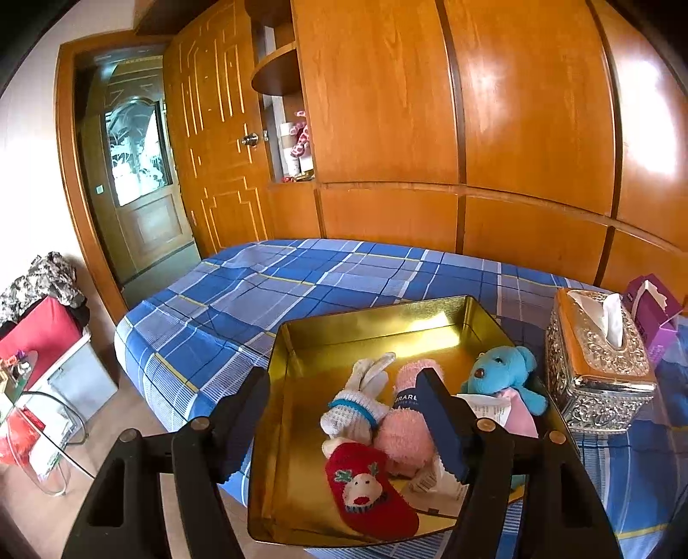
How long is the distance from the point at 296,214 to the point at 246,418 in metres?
0.764

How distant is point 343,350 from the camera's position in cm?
36.4

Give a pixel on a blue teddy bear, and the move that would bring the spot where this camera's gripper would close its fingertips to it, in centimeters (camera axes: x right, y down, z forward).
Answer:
(503,379), offset (15.5, 4.1, 8.0)

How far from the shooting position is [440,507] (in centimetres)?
16.1

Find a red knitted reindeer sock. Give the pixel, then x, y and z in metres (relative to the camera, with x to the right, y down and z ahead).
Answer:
(370, 490), at (0.022, 0.146, 0.164)

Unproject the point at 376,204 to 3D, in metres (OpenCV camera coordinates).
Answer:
(0.087, -0.241, 0.631)

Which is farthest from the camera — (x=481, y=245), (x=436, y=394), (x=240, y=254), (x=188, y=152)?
(x=188, y=152)

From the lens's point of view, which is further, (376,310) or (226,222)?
(226,222)

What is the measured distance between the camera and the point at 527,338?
1.050ft

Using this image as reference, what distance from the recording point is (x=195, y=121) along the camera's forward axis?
117.9 cm

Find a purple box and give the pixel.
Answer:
(654,310)

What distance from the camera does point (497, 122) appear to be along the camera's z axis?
380 millimetres

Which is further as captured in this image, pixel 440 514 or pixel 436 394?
pixel 440 514

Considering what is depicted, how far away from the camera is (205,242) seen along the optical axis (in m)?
1.735

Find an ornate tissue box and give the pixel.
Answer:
[598, 366]

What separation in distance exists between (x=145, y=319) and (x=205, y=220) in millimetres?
1334

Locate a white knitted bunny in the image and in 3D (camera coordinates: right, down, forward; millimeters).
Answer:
[361, 404], at (18, 95, 227)

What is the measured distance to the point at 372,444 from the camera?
214 mm

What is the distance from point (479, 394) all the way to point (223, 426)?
0.758ft

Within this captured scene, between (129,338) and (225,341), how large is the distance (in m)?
0.307

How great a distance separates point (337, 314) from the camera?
0.356 meters

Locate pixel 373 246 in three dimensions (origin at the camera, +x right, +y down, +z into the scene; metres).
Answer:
(0.080, -0.134, 0.653)

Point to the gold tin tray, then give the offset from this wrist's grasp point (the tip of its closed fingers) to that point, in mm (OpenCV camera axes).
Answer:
(301, 344), offset (-56, 28, 239)
